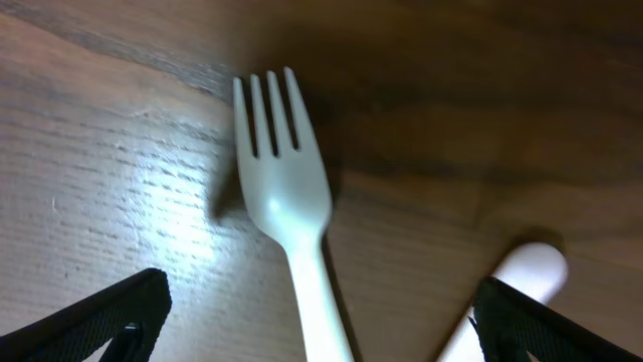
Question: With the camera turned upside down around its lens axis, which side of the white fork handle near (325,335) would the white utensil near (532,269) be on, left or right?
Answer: left

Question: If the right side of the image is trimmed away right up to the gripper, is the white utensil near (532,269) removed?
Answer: yes

